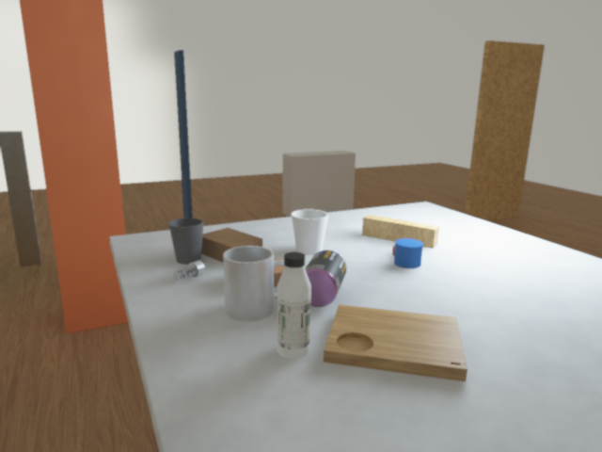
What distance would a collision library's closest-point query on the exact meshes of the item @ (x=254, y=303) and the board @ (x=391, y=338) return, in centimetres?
8.5
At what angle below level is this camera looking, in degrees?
16
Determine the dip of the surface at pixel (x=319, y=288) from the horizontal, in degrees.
90
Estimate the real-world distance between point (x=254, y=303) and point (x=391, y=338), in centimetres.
22.9
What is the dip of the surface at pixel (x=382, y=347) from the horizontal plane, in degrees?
0
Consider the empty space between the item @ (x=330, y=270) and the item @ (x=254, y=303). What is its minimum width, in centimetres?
1.1
